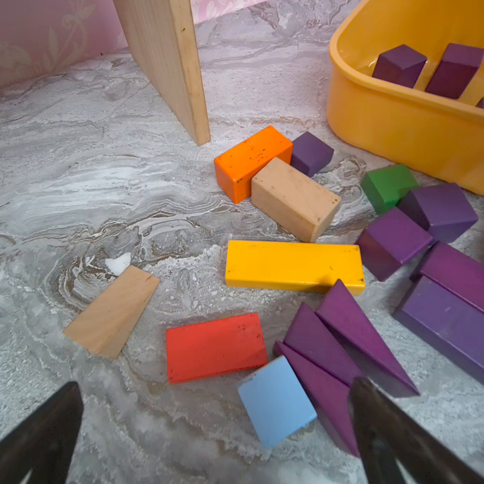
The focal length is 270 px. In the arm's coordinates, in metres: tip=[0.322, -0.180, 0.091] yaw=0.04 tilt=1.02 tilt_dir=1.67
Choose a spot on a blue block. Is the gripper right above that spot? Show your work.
Blue block: at (279, 407)
Where the gripper would land: (228, 401)
Error right in the image ≈ 0.027 m
Error up in the image ≈ -0.004 m
Image right, in the arm's axes = (cos(yaw), sin(yaw)) = (cos(0.04), sin(0.04)) = (0.999, 0.040)
Image up, in the arm's axes = (-sin(yaw), cos(yaw)) = (-0.040, 0.999)
Move = error right * image right + error up * image up = 0.027 * (0.999, 0.040) + (-0.004) * (-0.040, 0.999) = (0.027, -0.003) m
New position = tip + move = (0.322, -0.180) + (0.027, -0.003) = (0.349, -0.183) m
Length of the move = sqrt(0.027^2 + (-0.003)^2) = 0.027 m
Lined up (within 0.02 m)? 0.027 >= 0.02, so no
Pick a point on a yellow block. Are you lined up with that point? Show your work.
Yellow block: at (293, 266)
Where the gripper would land: (228, 401)
Error right in the image ≈ 0.046 m
Error up in the image ≈ 0.074 m
Image right, in the arm's axes = (cos(yaw), sin(yaw)) = (cos(0.04), sin(0.04)) = (0.999, 0.040)
Image up, in the arm's axes = (-sin(yaw), cos(yaw)) = (-0.040, 0.999)
Move = error right * image right + error up * image up = 0.046 * (0.999, 0.040) + 0.074 * (-0.040, 0.999) = (0.043, 0.076) m
New position = tip + move = (0.322, -0.180) + (0.043, 0.076) = (0.365, -0.104) m
Length of the move = sqrt(0.043^2 + 0.076^2) = 0.087 m
Lined up (within 0.02 m)? 0.087 >= 0.02, so no
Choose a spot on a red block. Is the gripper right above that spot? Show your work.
Red block: at (209, 348)
Where the gripper would land: (228, 401)
Error right in the image ≈ -0.010 m
Error up in the image ≈ 0.025 m
Image right, in the arm's axes = (cos(yaw), sin(yaw)) = (cos(0.04), sin(0.04)) = (0.999, 0.040)
Image up, in the arm's axes = (-sin(yaw), cos(yaw)) = (-0.040, 0.999)
Move = error right * image right + error up * image up = -0.010 * (0.999, 0.040) + 0.025 * (-0.040, 0.999) = (-0.011, 0.025) m
New position = tip + move = (0.322, -0.180) + (-0.011, 0.025) = (0.311, -0.155) m
Length of the move = sqrt((-0.011)^2 + 0.025^2) = 0.027 m
Lined up (within 0.02 m)? 0.027 >= 0.02, so no
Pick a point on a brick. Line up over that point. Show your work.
Brick: at (392, 239)
Where the gripper would land: (228, 401)
Error right in the image ≈ 0.106 m
Error up in the image ≈ 0.082 m
Image right, in the arm's axes = (cos(yaw), sin(yaw)) = (cos(0.04), sin(0.04)) = (0.999, 0.040)
Image up, in the arm's axes = (-sin(yaw), cos(yaw)) = (-0.040, 0.999)
Move = error right * image right + error up * image up = 0.106 * (0.999, 0.040) + 0.082 * (-0.040, 0.999) = (0.103, 0.086) m
New position = tip + move = (0.322, -0.180) + (0.103, 0.086) = (0.425, -0.094) m
Length of the move = sqrt(0.103^2 + 0.086^2) = 0.134 m
Lined up to begin with (within 0.02 m)? 0.134 >= 0.02, so no
